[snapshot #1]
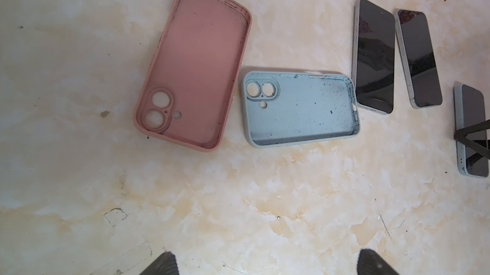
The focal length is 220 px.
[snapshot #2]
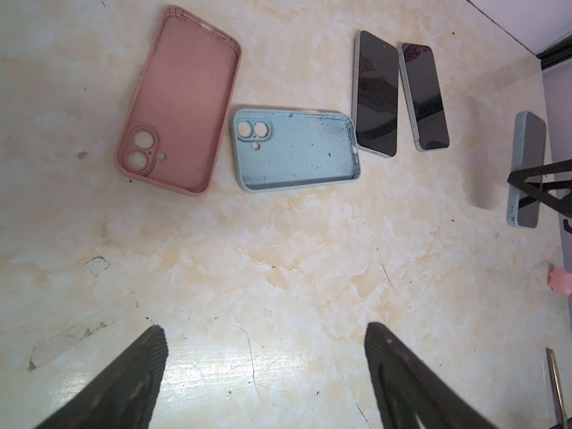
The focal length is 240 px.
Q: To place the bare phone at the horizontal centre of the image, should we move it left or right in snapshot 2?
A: left
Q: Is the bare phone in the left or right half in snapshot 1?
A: right
